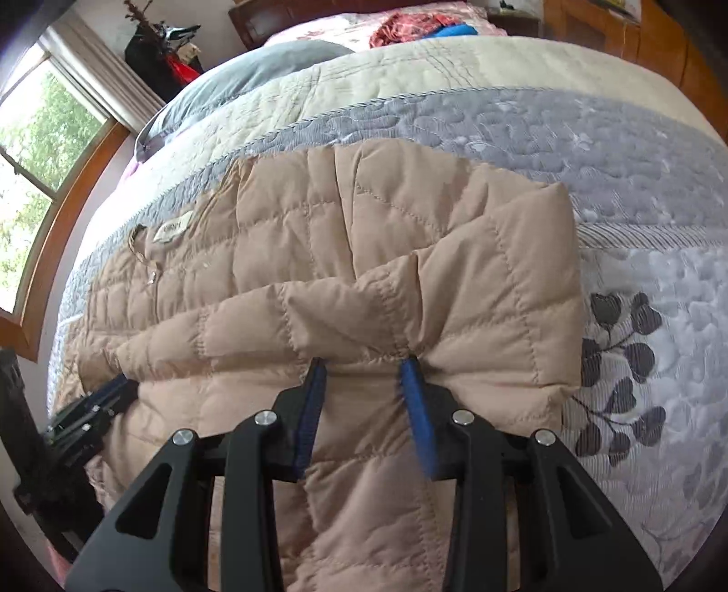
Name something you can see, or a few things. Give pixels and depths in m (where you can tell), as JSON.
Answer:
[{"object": "shoulder", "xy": [477, 291], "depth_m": 0.097}, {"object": "window", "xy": [41, 136]}]

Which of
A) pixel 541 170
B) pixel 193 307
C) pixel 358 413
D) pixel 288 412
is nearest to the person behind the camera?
pixel 288 412

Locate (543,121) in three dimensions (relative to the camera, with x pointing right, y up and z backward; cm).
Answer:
(13.0, 12.9, -14.0)

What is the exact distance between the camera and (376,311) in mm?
109

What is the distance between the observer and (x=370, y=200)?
137 mm

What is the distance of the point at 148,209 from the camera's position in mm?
277

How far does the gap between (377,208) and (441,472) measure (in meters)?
0.116

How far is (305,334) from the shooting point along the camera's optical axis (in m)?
0.112

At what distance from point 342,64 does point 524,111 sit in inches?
9.40

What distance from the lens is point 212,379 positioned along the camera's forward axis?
0.410ft

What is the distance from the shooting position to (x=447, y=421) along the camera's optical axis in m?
0.076

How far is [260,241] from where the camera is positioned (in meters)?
0.155

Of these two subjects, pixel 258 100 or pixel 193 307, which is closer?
pixel 193 307

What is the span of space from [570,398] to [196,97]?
3.062 ft

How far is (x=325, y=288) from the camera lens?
114mm

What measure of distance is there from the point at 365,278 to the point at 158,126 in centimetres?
95.6

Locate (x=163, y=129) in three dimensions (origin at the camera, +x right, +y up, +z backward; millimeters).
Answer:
(-618, 525, -576)

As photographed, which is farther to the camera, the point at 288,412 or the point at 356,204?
the point at 356,204
